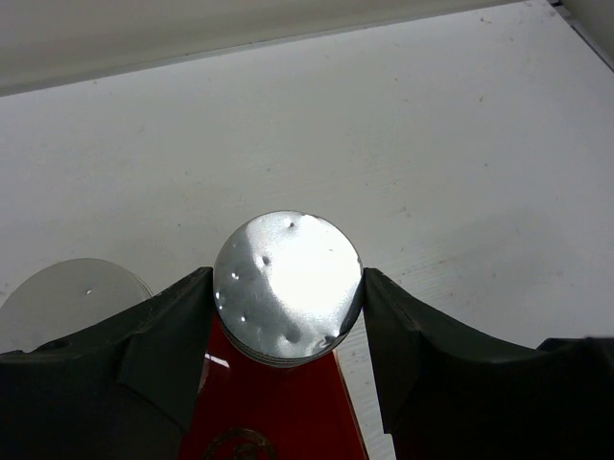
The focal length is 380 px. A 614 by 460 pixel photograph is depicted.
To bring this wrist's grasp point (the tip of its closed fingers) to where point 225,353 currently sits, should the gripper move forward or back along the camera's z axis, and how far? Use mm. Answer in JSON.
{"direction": "forward", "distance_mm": 131}

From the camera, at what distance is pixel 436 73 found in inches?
16.71

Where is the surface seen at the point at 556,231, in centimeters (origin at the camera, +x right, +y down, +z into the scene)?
(24.2, -0.4, 34.8)

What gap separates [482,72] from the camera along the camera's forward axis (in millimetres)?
431

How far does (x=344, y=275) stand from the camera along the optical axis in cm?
14.0

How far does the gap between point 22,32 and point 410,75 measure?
395mm

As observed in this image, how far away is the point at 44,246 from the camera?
1.007ft

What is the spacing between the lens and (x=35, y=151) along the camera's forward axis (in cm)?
34.4

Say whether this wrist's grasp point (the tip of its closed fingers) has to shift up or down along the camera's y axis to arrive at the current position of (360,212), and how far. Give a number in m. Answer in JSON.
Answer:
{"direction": "up", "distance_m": 0.038}

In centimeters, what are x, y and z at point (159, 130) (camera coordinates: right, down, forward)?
(-13.7, -10.2, 36.3)

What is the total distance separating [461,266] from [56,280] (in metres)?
0.299

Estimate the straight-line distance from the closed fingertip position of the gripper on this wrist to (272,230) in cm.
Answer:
2.0

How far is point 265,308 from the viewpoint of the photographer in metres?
0.133

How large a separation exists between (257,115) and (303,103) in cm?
5.1

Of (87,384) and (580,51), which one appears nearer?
(87,384)

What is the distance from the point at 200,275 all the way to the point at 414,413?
0.086 m

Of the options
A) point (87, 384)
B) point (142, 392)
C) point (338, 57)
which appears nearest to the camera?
point (87, 384)

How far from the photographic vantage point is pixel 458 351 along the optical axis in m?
0.065

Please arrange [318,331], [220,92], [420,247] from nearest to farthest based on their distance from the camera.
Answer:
[318,331] < [420,247] < [220,92]

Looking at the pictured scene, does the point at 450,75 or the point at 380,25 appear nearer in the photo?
the point at 450,75

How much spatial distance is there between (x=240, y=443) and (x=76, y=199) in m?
0.245

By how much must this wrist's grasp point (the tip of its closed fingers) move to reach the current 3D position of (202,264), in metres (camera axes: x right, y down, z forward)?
(-0.076, 0.007, 0.161)

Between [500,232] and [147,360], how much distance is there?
0.339 meters

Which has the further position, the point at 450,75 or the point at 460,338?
the point at 450,75

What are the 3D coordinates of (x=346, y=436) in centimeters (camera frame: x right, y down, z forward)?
(3.3, 14.1, 26.0)

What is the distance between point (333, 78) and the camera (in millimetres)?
409

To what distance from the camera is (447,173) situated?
0.366 m
